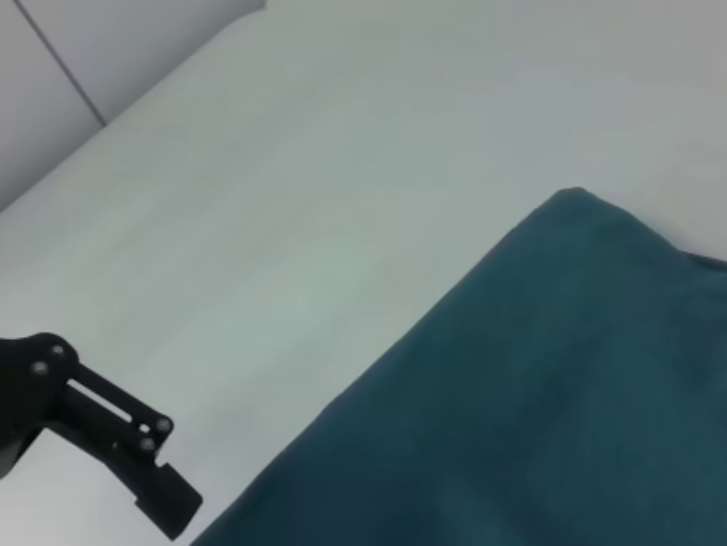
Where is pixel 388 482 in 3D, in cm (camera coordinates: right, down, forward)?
(1.0, 8.6, 44.6)

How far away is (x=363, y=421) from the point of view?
1.566 feet

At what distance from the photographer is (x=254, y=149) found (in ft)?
2.379

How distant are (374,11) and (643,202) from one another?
0.349 meters

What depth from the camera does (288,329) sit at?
56.0cm

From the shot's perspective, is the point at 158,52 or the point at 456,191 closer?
the point at 456,191

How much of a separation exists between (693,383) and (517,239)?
13.2cm

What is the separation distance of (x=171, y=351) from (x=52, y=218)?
0.820ft

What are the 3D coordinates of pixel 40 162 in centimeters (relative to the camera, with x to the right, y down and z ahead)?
(-26.1, -8.9, 86.5)

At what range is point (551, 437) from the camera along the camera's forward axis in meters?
0.424

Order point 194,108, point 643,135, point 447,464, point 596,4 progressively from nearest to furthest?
point 447,464 → point 643,135 → point 596,4 → point 194,108

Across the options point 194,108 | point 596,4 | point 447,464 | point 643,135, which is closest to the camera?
point 447,464

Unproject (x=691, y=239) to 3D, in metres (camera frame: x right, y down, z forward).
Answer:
(0.139, -0.014, 0.475)

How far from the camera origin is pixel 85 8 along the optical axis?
0.850m

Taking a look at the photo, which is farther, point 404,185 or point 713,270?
point 404,185

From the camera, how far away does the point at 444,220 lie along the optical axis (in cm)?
56.8

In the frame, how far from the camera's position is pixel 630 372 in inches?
16.95

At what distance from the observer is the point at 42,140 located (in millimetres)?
861

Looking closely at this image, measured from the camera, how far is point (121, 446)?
0.348 meters

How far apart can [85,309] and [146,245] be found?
5.9 centimetres

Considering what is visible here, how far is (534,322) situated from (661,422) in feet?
0.278

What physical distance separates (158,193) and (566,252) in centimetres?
34.1

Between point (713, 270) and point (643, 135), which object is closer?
point (713, 270)
